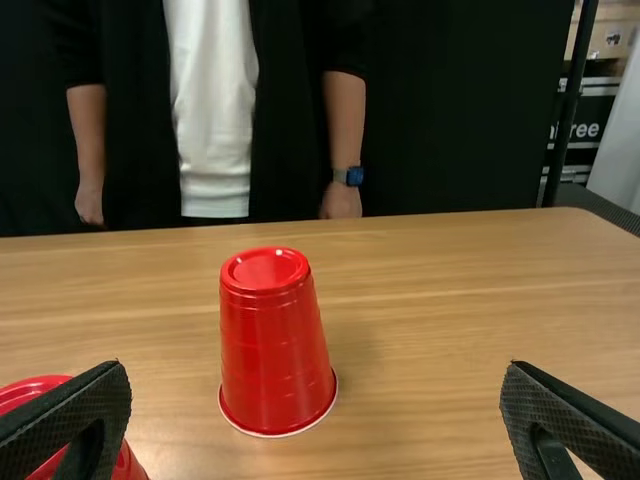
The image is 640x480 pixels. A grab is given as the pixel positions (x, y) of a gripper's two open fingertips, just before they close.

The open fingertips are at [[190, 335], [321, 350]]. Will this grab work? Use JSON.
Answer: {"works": false, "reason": "slips"}

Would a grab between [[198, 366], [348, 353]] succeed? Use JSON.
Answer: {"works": false, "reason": "misses"}

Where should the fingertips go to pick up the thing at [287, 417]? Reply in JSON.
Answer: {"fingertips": [[204, 322], [331, 304]]}

